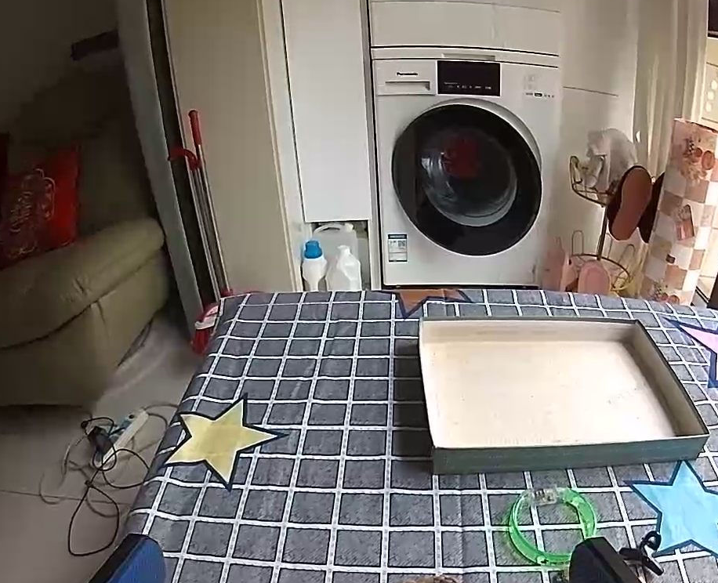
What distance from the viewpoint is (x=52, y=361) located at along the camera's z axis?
1112mm

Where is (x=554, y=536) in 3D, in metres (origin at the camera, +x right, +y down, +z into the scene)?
(0.165, 0.195, 0.339)

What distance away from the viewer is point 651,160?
4.559 ft

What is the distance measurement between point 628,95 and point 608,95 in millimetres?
77

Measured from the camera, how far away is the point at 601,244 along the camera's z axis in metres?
1.563

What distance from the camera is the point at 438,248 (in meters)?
1.700

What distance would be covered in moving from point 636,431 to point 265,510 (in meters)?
0.381

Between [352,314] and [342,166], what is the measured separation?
1.063 m

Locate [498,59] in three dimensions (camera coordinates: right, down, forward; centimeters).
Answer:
(42.4, -75.1, 136.3)

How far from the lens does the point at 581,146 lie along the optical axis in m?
1.519

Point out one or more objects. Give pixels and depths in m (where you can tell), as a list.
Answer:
- empty shallow tray (563, 452): 0.389 m
- sofa (46, 303): 1.031 m
- green bangle (553, 526)

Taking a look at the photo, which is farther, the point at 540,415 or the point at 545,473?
the point at 540,415

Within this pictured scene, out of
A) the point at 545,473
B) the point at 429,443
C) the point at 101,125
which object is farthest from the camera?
the point at 101,125

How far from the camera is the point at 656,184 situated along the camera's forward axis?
4.077 ft

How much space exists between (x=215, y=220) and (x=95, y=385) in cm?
55.9

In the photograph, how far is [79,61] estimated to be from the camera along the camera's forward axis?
178.9 centimetres

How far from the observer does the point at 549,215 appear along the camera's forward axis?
1.603 m

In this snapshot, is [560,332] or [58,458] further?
[58,458]
